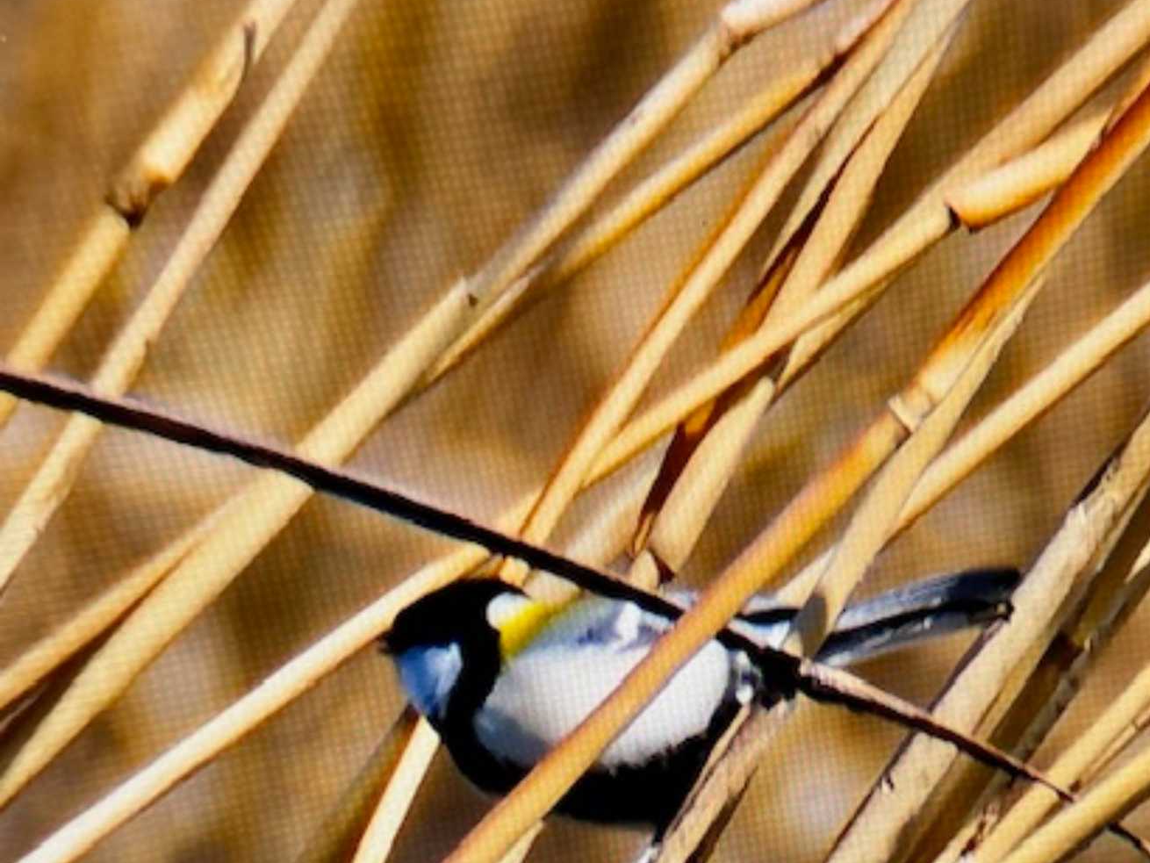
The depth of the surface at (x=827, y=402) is 0.675 meters.
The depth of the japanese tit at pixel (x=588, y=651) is 0.584 meters.
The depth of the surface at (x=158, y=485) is 0.646 meters.
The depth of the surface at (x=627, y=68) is 0.664 meters.
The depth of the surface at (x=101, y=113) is 0.646 meters.
